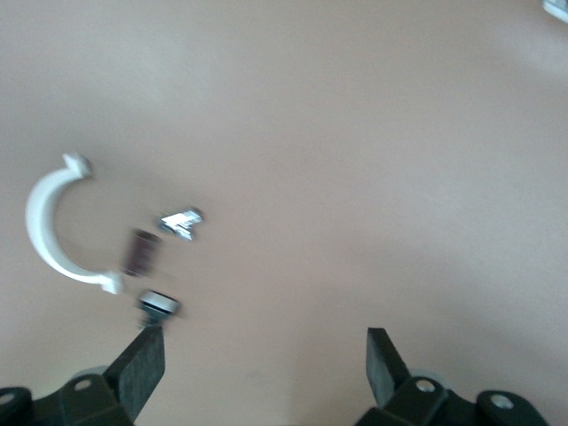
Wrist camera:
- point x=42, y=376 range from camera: 54.3 centimeters
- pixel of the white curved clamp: x=50, y=226
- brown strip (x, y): x=142, y=253
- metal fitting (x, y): x=183, y=221
